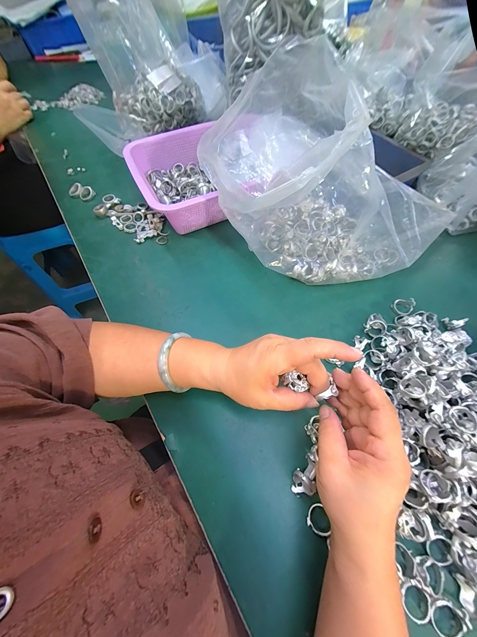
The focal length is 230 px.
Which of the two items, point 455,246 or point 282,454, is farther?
point 455,246

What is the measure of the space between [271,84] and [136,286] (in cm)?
48.6

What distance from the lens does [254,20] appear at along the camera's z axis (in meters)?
0.43

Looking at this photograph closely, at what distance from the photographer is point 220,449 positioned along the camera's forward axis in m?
0.27

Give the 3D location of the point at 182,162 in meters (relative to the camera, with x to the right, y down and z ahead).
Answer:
(-0.115, -0.323, 0.479)

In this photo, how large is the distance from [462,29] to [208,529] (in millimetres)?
824

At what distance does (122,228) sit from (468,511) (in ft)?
1.98

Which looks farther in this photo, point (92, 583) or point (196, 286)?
point (196, 286)

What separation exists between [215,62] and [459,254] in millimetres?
808

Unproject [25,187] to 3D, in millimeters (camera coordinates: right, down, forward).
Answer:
(-650, -399, 705)

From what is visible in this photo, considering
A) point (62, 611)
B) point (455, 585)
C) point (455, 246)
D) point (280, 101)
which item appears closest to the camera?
point (62, 611)

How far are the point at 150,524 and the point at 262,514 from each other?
0.12m

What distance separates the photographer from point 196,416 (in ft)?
0.93

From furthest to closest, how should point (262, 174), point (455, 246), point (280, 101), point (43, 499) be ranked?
point (280, 101) → point (455, 246) → point (262, 174) → point (43, 499)

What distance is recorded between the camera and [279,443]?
270 mm

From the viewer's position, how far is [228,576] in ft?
0.71

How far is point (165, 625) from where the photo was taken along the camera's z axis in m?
0.14

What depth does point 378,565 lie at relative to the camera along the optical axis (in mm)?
160

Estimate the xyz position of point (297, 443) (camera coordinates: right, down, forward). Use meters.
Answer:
(0.069, 0.145, 0.269)

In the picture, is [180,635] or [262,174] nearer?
[180,635]

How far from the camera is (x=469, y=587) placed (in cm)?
20.9

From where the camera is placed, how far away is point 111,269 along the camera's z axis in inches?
15.54

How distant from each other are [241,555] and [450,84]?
0.78m
